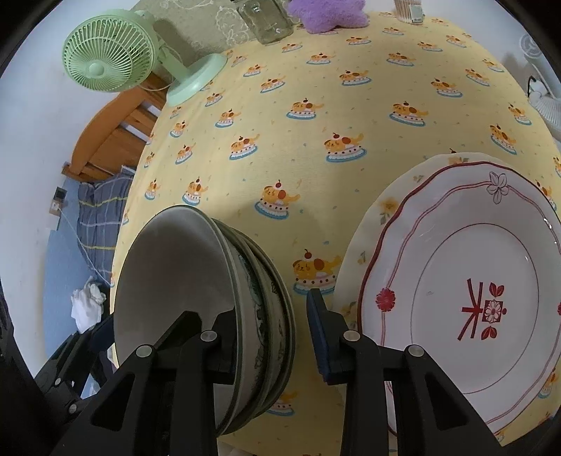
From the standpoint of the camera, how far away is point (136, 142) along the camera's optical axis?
67.0cm

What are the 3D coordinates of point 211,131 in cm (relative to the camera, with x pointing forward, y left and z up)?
(27.0, 9.7, 15.5)

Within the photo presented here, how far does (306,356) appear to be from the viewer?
150mm

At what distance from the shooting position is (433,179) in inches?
3.78

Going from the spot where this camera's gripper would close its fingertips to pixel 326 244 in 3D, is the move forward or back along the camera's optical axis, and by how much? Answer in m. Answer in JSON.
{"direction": "forward", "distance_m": 0.037}

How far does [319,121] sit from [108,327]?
271 millimetres

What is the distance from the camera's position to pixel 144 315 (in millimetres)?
128

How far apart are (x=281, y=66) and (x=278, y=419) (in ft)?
1.43

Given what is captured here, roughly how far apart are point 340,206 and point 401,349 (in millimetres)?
116

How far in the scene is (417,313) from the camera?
105 millimetres

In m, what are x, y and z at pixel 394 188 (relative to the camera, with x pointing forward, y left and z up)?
(0.115, -0.071, 0.031)

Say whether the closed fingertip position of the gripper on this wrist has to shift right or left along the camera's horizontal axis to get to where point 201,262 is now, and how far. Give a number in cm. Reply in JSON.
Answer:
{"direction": "left", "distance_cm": 5.1}

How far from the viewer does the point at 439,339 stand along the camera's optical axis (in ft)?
0.31

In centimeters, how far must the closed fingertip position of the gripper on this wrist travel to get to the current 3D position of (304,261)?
5.0

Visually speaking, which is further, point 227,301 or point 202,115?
point 202,115

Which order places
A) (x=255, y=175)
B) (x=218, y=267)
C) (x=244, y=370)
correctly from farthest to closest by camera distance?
(x=255, y=175)
(x=218, y=267)
(x=244, y=370)

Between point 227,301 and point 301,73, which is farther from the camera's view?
point 301,73

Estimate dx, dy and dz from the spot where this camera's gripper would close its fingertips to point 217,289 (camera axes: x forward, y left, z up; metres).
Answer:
(0.011, 0.042, 0.003)

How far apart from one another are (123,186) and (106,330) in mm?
912

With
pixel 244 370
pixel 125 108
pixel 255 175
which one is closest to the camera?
pixel 244 370

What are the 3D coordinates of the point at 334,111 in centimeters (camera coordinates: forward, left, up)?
(19.3, -5.9, 13.5)

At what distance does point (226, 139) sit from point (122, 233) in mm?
251

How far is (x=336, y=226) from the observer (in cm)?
16.7

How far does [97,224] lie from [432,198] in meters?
1.14

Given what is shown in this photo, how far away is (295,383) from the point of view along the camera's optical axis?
0.15 meters

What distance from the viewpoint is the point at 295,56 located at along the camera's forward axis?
0.25 m

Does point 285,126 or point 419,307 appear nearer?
point 419,307
